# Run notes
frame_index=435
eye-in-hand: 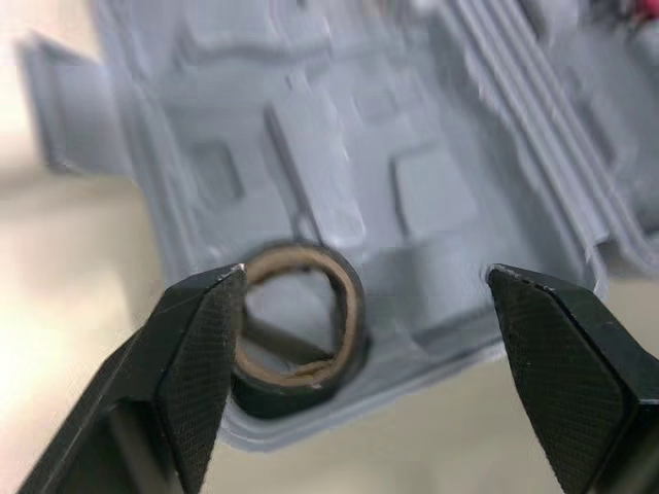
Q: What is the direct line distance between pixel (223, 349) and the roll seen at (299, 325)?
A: 1.2 inches
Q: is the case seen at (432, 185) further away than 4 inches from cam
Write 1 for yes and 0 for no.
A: 1
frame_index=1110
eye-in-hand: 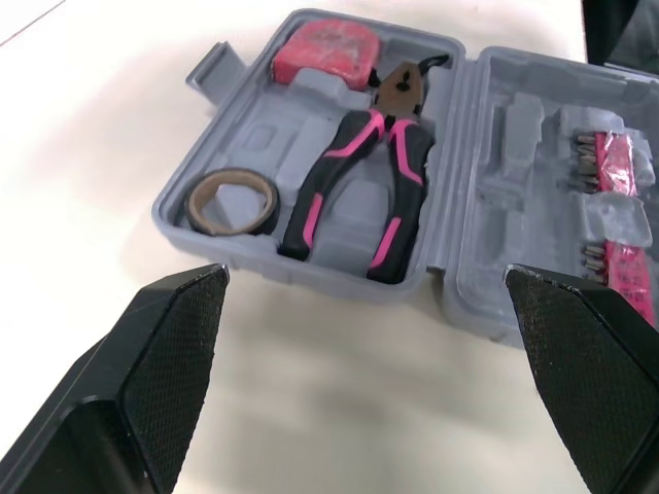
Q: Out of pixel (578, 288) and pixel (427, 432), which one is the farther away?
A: pixel (427, 432)
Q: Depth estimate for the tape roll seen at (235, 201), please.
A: 7.5 inches
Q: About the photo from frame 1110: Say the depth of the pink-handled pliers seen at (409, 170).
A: 7.8 inches
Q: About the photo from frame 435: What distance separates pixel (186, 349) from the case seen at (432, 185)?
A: 3.9 inches
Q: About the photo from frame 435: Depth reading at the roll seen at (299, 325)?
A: 4.5 inches
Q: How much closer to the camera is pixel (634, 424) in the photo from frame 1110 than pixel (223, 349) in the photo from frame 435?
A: 1.0 inches
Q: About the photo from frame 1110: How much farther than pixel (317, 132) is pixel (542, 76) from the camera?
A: 1.4 inches
